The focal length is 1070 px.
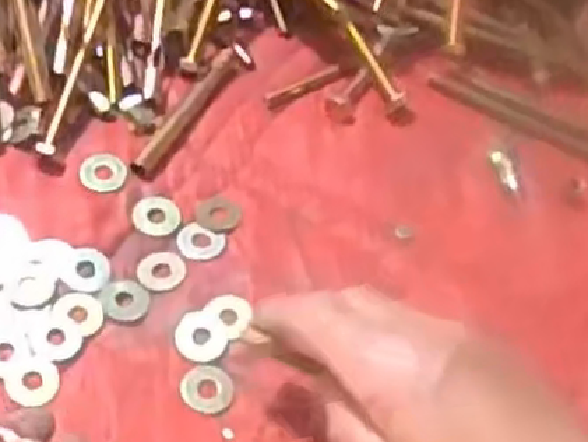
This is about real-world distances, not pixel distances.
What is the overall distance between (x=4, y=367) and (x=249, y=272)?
0.116 meters

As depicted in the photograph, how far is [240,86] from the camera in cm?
54.8

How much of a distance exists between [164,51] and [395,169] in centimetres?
12.9

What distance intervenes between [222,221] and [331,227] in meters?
0.051

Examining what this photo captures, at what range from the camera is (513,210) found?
52.8 cm

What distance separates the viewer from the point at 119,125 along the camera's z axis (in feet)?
1.686

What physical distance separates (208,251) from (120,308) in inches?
1.96

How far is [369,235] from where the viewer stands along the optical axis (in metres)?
0.505

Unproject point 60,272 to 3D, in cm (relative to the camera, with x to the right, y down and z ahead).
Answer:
(-10.2, 2.2, 46.3)

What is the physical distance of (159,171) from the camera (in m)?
0.508

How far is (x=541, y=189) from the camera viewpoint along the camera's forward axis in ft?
1.764

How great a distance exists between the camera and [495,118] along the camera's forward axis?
567mm

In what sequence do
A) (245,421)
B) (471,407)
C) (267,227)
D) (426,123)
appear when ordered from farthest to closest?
(426,123)
(267,227)
(245,421)
(471,407)

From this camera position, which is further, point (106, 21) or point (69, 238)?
point (106, 21)

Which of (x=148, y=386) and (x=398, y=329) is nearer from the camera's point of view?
(x=398, y=329)

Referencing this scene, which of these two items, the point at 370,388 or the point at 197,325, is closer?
the point at 370,388

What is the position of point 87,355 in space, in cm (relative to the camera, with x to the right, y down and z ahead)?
(-8.7, 5.7, 44.4)

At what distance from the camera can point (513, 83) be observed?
0.581 meters

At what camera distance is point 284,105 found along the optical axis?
546 millimetres

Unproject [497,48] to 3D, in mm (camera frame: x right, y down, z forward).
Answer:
(107, -92, 592)

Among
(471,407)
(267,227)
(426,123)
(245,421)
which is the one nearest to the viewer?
(471,407)

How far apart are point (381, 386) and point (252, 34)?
10.65 inches

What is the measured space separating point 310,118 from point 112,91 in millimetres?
100
